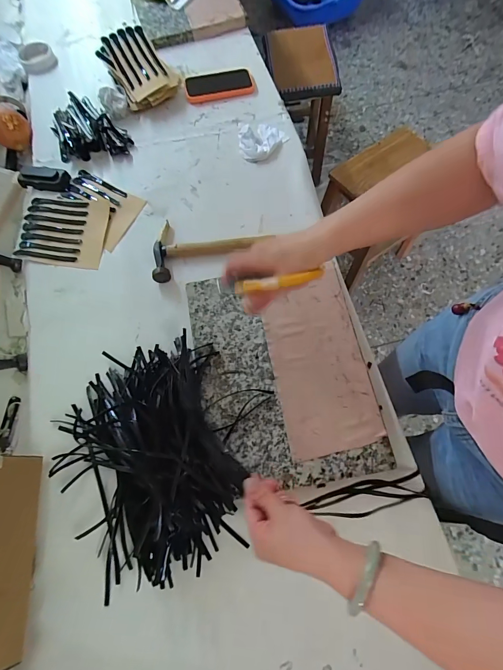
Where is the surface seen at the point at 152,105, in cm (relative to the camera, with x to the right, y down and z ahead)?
(-23.7, -55.0, 82.1)

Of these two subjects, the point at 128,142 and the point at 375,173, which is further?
the point at 375,173

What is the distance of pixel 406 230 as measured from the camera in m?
0.389

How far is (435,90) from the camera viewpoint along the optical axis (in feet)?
6.340

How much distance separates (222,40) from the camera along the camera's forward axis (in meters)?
0.922

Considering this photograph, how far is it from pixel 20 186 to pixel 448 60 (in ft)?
8.221

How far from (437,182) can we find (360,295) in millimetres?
1106

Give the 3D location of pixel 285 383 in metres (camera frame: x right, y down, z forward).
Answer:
(0.056, 0.080, 0.569)

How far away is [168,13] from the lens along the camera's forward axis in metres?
0.946

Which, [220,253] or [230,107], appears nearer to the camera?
[220,253]

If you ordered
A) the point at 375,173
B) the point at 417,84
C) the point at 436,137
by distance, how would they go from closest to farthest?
the point at 375,173 → the point at 436,137 → the point at 417,84

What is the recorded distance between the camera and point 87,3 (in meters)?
0.997

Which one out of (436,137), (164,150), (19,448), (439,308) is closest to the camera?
(19,448)

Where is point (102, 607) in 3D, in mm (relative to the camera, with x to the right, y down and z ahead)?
(-212, 388, 488)

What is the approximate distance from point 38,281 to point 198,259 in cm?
32.4

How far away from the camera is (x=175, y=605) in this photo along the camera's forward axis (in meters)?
0.482

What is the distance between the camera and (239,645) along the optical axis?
1.533 feet

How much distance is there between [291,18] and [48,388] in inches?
99.58

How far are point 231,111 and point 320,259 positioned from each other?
2.099 feet

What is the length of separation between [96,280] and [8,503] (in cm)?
40.1

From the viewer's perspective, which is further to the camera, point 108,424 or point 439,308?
point 439,308

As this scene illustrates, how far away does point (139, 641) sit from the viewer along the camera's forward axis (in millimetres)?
468

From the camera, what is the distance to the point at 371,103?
191.6cm
